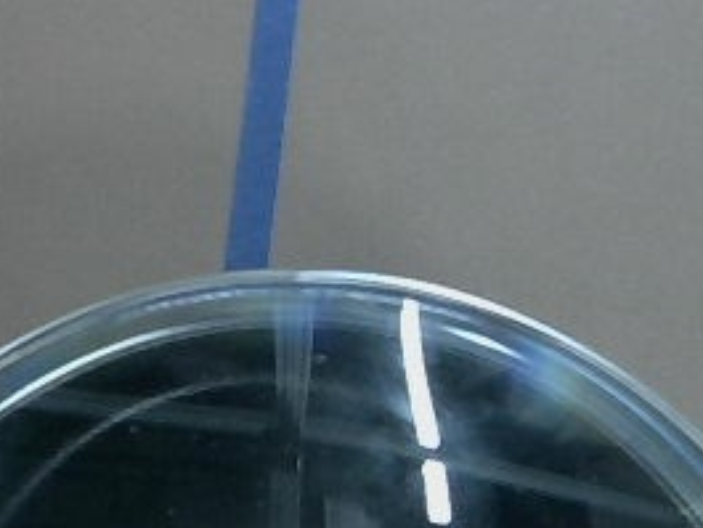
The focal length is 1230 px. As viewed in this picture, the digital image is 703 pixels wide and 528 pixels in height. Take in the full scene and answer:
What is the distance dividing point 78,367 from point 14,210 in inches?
2.26

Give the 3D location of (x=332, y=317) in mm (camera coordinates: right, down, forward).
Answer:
(-4, 10, 240)

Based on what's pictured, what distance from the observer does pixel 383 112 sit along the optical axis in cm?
29.0

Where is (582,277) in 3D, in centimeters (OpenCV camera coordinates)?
(5.3, 0.3, 29.1)

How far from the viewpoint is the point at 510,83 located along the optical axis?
0.295 meters

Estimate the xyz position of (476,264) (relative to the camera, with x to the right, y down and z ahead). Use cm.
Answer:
(2.9, 0.0, 28.8)

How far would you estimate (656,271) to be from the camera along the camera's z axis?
11.55 inches

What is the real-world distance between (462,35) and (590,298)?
2.69 inches

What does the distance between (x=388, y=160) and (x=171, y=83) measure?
0.054 metres

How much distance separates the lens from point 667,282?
293 mm

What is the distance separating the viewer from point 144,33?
286 mm

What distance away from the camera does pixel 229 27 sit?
0.288m

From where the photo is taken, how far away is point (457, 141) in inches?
11.47

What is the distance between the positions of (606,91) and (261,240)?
8.9 cm

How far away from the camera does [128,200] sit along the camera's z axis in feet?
0.920

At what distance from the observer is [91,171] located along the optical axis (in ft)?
0.920
